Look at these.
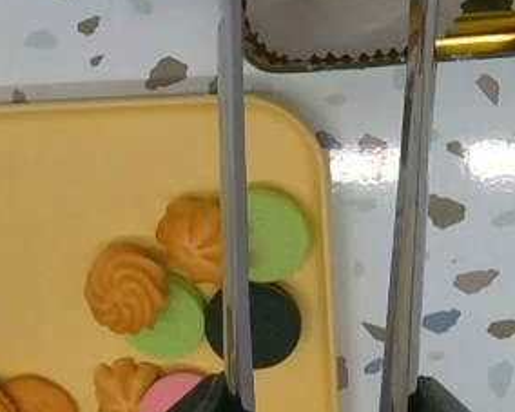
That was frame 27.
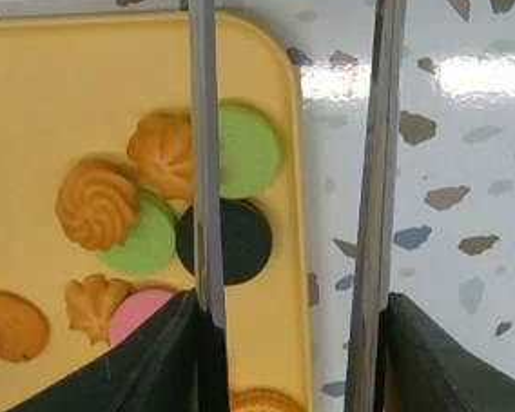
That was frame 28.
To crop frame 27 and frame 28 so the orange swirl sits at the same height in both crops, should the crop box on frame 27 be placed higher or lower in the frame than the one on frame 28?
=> Lower
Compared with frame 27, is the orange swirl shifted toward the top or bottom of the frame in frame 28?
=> Top
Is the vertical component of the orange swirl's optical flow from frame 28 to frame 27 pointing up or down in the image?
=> Down
